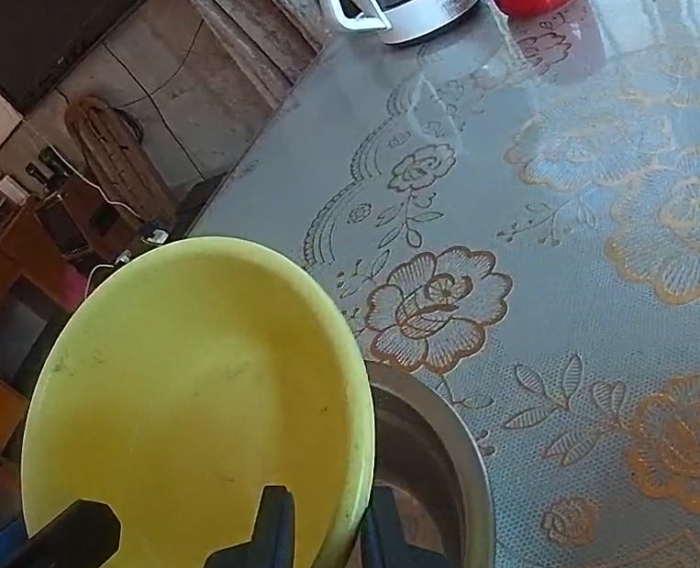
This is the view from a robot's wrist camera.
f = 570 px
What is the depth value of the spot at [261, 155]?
24.5 inches.

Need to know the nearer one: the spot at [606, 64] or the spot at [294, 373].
The spot at [294, 373] is in front.

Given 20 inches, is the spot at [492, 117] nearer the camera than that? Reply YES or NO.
YES

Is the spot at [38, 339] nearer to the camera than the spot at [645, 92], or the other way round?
The spot at [645, 92].

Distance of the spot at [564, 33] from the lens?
Approximately 17.3 inches.

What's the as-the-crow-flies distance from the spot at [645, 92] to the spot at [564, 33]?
5.7 inches or so.

